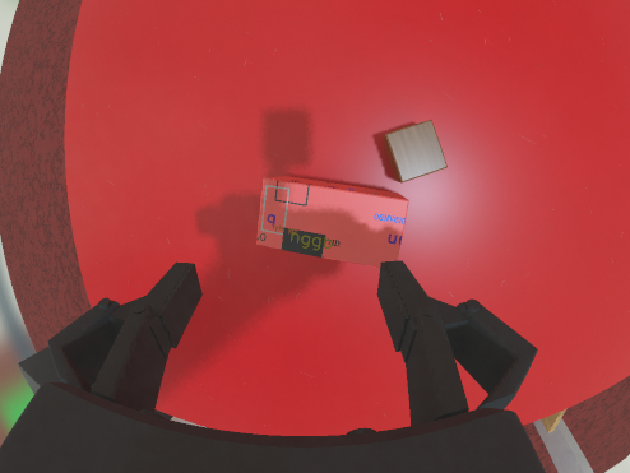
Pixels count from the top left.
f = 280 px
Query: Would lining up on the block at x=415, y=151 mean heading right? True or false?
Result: True.
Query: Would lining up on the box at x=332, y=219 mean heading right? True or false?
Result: True.
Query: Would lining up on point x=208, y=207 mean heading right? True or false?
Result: False.
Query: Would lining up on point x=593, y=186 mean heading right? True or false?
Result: True.
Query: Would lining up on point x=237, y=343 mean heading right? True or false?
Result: False.
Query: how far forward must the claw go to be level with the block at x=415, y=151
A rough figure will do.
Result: Looks like 0.08 m.
